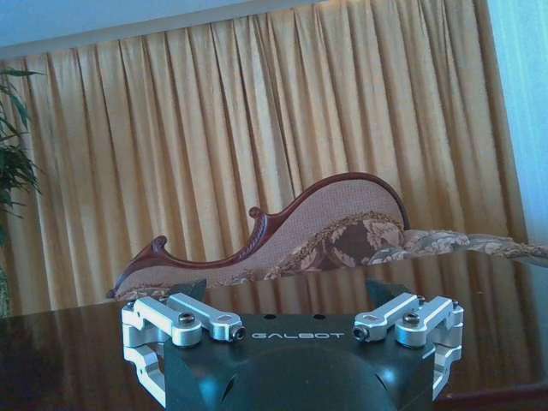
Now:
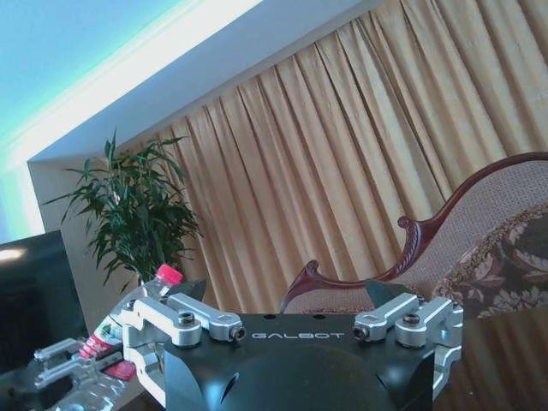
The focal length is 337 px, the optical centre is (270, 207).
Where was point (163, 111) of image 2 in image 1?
[14, 35]
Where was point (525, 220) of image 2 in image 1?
[345, 224]
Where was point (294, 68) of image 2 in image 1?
[185, 41]
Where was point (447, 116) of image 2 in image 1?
[312, 129]
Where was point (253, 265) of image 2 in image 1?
[99, 236]
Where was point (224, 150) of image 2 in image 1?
[89, 104]
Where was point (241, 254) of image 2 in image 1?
[86, 222]
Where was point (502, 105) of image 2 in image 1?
[353, 132]
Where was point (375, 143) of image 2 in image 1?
[247, 137]
